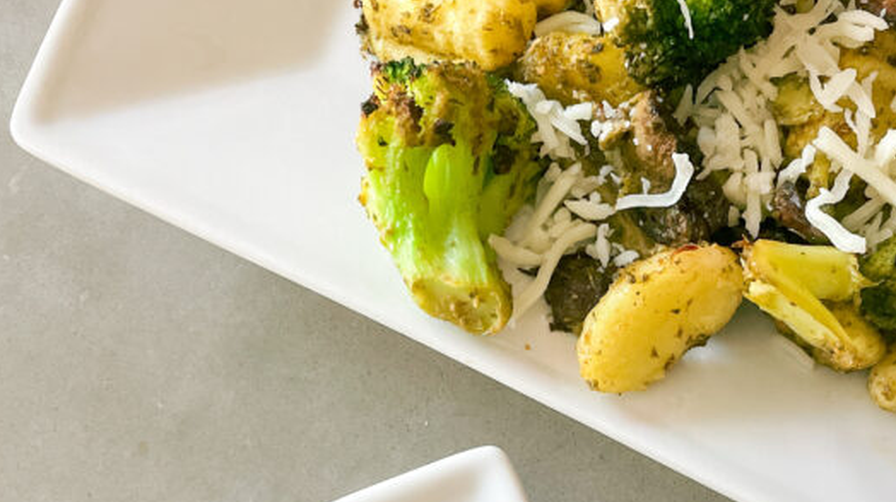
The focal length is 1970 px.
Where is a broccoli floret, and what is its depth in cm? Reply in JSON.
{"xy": [447, 181], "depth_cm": 32.5}
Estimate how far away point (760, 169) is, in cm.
32.4
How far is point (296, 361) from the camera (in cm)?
39.1
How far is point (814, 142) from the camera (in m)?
0.319
